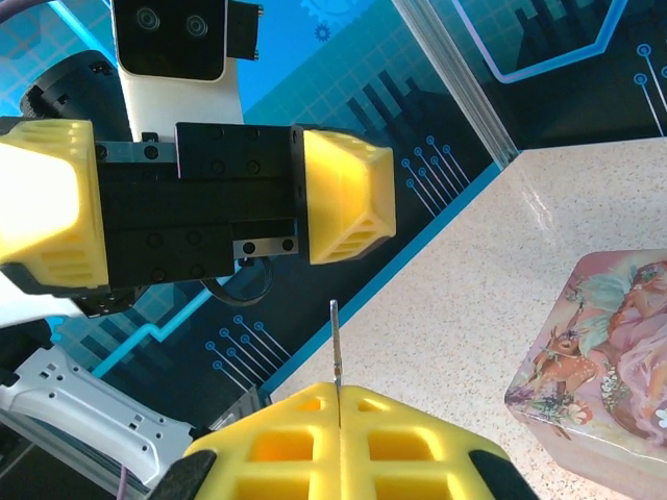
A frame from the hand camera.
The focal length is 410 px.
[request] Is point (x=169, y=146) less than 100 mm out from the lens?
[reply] No
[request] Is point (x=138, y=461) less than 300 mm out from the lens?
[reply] No
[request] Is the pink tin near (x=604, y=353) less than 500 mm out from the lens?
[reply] Yes
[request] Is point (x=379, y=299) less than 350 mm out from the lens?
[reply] No
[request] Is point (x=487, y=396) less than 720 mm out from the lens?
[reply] Yes
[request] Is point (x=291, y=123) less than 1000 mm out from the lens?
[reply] Yes
